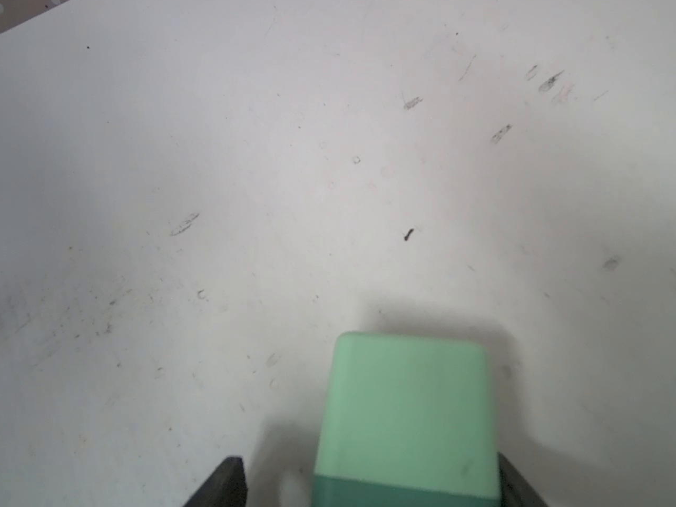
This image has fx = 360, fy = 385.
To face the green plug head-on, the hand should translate 1.1 cm to the right and 1.7 cm up.
